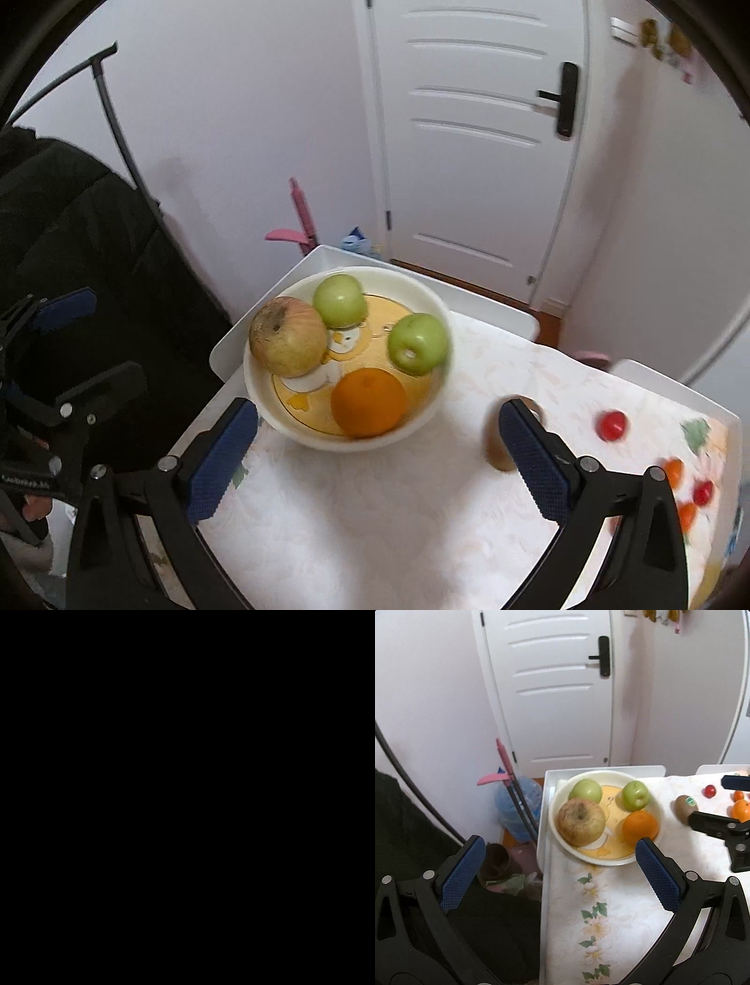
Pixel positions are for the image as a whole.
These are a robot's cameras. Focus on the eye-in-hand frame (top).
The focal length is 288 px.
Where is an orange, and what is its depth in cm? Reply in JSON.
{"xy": [369, 401], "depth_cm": 19.8}
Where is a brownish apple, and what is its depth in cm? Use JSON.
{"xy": [287, 336], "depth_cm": 22.1}
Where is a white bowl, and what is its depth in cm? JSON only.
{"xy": [436, 300], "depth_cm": 27.5}
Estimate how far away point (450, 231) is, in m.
1.21
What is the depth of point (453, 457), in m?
0.21
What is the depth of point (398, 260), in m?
1.50
